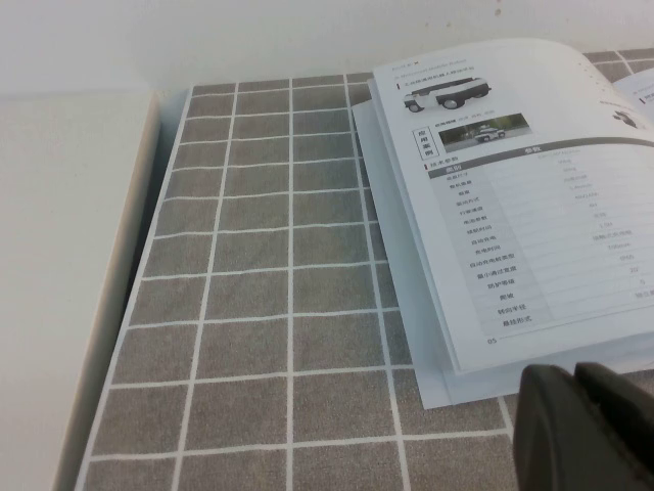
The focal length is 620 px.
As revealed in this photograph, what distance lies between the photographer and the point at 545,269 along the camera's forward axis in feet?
1.01

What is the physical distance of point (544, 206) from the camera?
339 millimetres

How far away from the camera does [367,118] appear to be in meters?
0.52

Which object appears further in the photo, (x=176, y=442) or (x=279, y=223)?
(x=279, y=223)

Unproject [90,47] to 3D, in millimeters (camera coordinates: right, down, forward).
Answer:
(-213, -189, 571)

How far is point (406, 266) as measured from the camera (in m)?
0.38

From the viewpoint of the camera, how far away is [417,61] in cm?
48.4

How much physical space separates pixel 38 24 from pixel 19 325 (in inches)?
12.72

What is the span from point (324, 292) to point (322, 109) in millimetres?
232

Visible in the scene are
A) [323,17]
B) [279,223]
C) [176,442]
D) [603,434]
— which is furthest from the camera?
[323,17]

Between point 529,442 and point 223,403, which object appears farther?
point 223,403

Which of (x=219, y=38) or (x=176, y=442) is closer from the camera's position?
(x=176, y=442)

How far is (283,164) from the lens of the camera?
18.78 inches

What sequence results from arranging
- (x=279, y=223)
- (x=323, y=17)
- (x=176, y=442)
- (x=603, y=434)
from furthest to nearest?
(x=323, y=17), (x=279, y=223), (x=176, y=442), (x=603, y=434)

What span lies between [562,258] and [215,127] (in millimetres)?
323

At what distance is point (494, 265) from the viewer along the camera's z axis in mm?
316

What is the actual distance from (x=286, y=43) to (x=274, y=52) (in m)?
0.01

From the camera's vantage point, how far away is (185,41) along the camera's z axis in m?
0.57

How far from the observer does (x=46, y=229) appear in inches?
16.96

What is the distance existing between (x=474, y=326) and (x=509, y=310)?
19 mm

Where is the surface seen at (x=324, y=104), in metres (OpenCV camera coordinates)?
(0.001, -0.133, 0.550)

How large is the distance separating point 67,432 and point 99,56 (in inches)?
15.46

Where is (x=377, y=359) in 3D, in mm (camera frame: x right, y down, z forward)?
(28, 55, 322)
